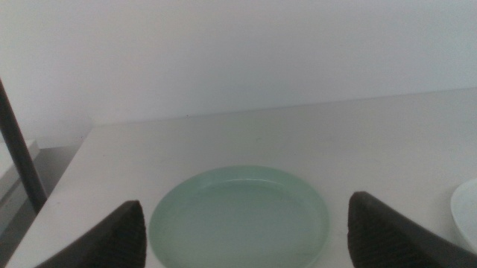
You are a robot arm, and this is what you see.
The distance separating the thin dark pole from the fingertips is 39 cm.
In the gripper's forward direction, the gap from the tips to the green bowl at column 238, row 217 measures 22 cm.
